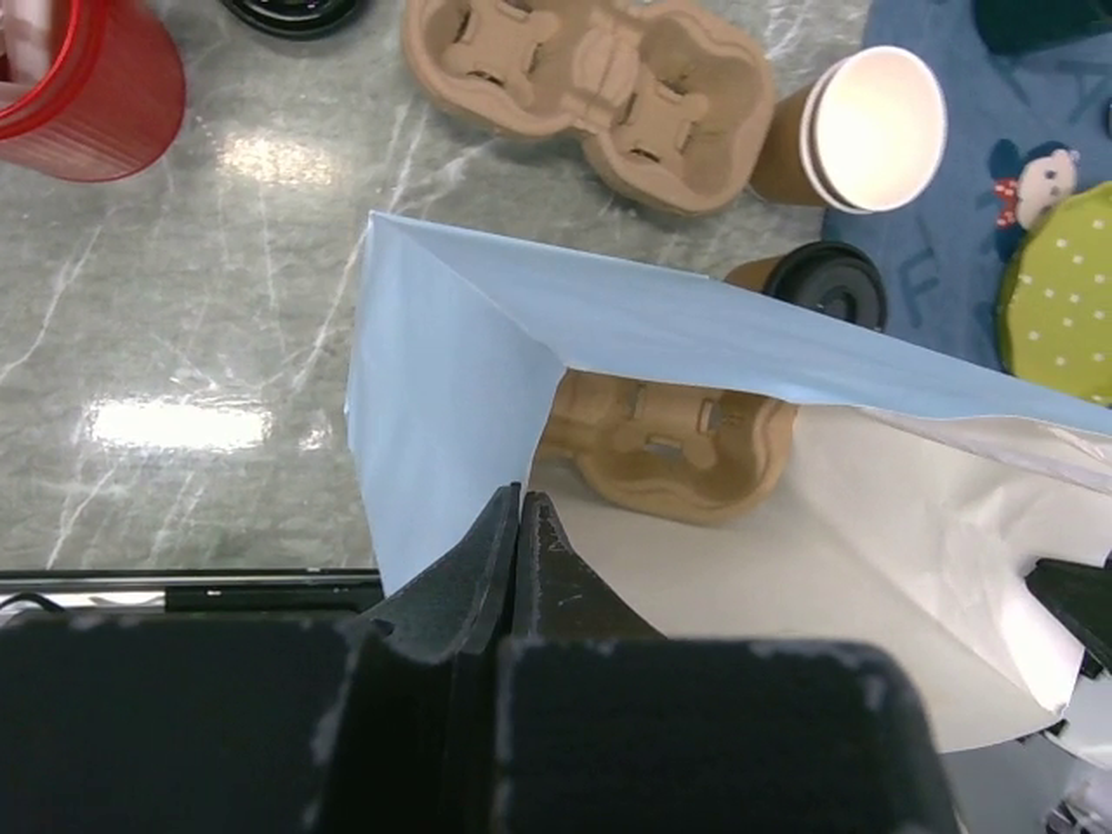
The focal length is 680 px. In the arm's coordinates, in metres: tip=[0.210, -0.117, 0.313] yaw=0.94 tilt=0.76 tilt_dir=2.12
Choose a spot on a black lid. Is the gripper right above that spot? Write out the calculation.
Black lid: pixel (831, 278)
Where the gripper would land: (385, 360)
Offset right in the image: about 0.248 m
Offset up in the image: about 0.054 m
Image right, in the arm's axes = (cos(yaw), sin(yaw)) = (cos(0.94), sin(0.94)) = (0.590, 0.808)
Image up, in the arm's axes = (-sin(yaw), cos(yaw)) = (-0.808, 0.590)
Move = offset right * image right + offset up * image up = 0.248 * (0.590, 0.808) + 0.054 * (-0.808, 0.590) = (0.103, 0.232) m
Goal = tip + move = (0.210, -0.117) + (0.103, 0.232) = (0.313, 0.115) m
Length of the move = sqrt(0.103^2 + 0.232^2) = 0.254 m
Lined up (within 0.02 m)? 0.254 >= 0.02, so no
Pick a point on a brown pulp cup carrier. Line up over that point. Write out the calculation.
Brown pulp cup carrier: pixel (666, 94)
Where the gripper would land: (385, 360)
Offset right in the image: about 0.172 m
Offset up in the image: about 0.166 m
Image right, in the arm's axes = (cos(yaw), sin(yaw)) = (cos(0.94), sin(0.94)) = (0.590, 0.808)
Image up, in the arm's axes = (-sin(yaw), cos(yaw)) = (-0.808, 0.590)
Move = offset right * image right + offset up * image up = 0.172 * (0.590, 0.808) + 0.166 * (-0.808, 0.590) = (-0.033, 0.237) m
Goal = tip + move = (0.210, -0.117) + (-0.033, 0.237) = (0.177, 0.120) m
Length of the move = sqrt((-0.033)^2 + 0.237^2) = 0.239 m
Lined up before moving (within 0.02 m)? 0.239 >= 0.02, so no
